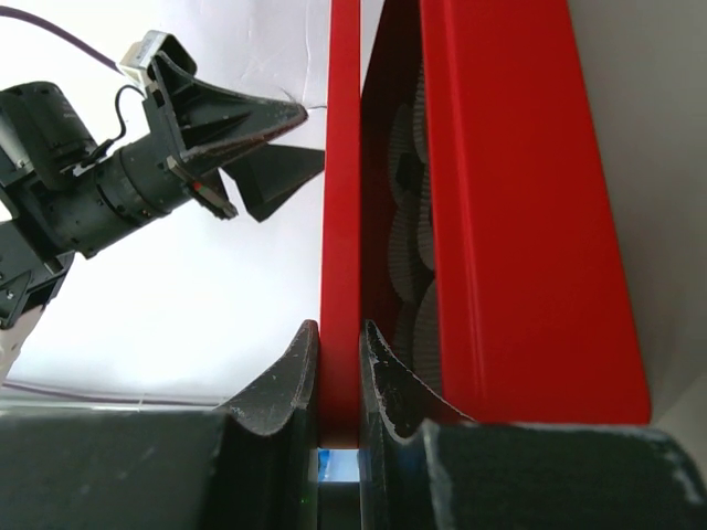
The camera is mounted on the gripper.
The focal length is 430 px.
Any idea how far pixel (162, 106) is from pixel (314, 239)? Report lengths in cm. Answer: Approximately 34.1 centimeters.
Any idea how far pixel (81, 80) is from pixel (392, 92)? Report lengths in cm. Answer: Approximately 36.2 centimeters.
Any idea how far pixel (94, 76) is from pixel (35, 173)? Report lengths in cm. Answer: Approximately 22.8 centimeters.
